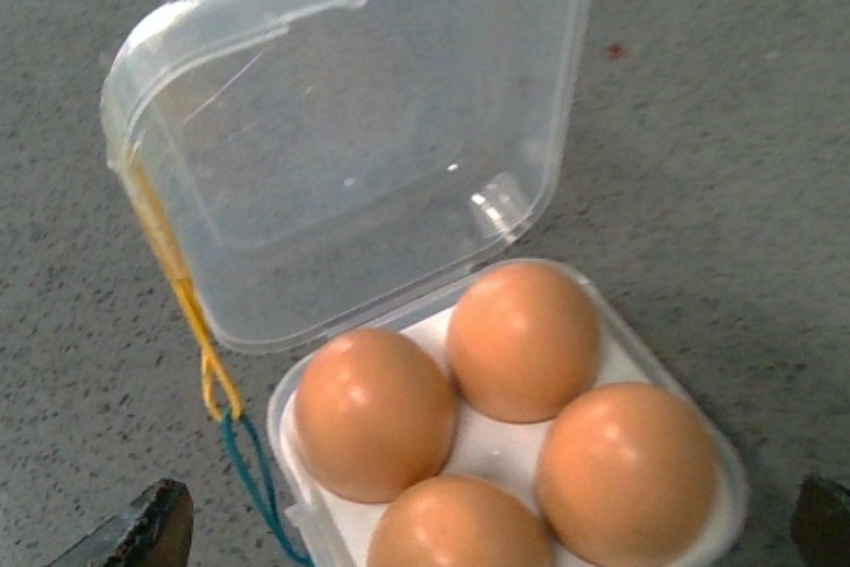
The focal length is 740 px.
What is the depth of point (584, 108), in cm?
32.0
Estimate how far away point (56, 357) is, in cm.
26.3
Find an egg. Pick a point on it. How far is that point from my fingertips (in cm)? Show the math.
Where the fingertips would meet: at (476, 500), depth ≈ 10.0 cm
Egg: at (629, 456), depth ≈ 16.1 cm
Forward = object depth - fingertip depth = 16.1 - 10.0 = 6.1 cm
Right of the fingertips ≈ 3.8 cm
Down from the fingertips ≈ 0.4 cm
Distance = √(forward² + right² + down²) = √(6.1² + 3.8² + 0.4²) = 7.2 cm
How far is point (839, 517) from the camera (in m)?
0.09
